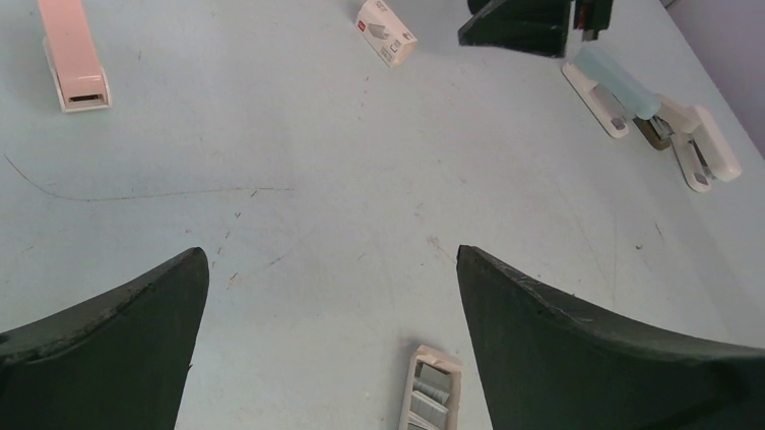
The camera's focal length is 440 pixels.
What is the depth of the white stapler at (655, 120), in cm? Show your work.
Physical span ≈ 22.0 cm
Endpoints: (566, 62), (739, 175)
Span in pixels = √((739 − 566)² + (175 − 62)²) = 207 px
Depth = focal length × physical span ÷ span in pixels = 440 × 22.0 ÷ 207 = 46.8 cm
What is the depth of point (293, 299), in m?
0.267
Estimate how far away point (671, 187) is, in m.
0.487
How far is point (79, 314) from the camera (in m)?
0.089
